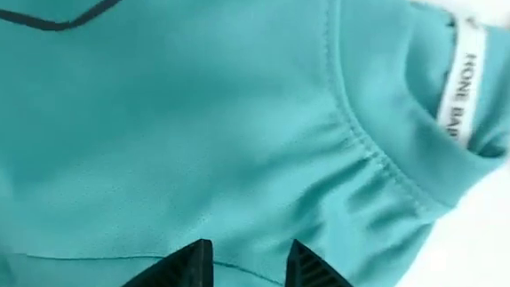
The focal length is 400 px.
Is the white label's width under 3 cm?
Yep
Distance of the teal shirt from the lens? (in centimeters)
14.1 cm
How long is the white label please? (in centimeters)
4.0 cm
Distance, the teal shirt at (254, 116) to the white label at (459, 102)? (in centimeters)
7.3 cm
